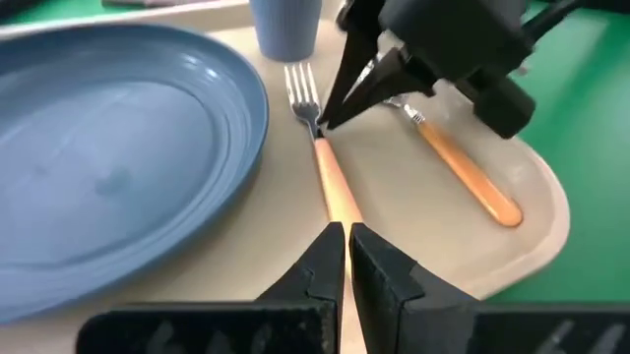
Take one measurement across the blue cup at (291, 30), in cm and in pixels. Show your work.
Actual size ≈ 5.5 cm
Endpoints: (256, 30), (316, 30)
Size in pixels = 316 - 256 = 60 px
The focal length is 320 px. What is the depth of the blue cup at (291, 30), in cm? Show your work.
Depth = focal length × actual size / size in pixels = 320 × 5.5 / 60 = 29.3 cm
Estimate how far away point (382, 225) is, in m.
0.206
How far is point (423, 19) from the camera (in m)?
0.152
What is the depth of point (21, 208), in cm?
19.5
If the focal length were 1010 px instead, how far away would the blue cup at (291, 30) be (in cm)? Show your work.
Depth = focal length × actual size / size in pixels = 1010 × 5.5 / 60 = 92.6 cm
